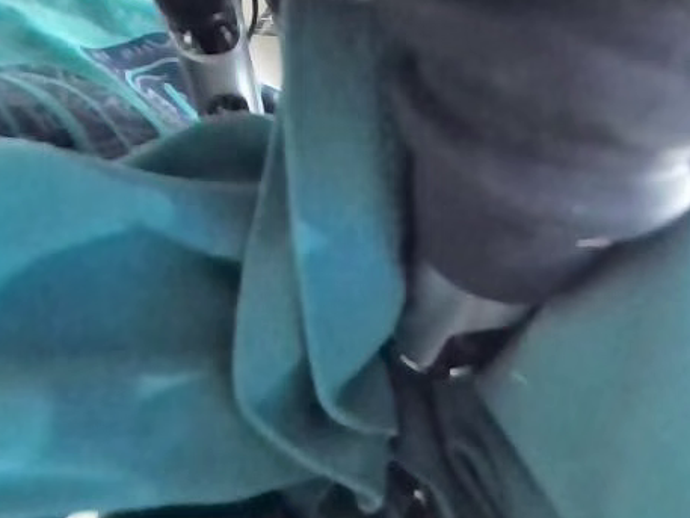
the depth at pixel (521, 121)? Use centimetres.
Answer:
5.9
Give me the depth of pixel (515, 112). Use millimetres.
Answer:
59
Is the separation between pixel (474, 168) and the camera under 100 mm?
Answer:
Yes.
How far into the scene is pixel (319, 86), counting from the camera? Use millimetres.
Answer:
69
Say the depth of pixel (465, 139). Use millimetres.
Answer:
62
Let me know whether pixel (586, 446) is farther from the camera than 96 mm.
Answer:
No.
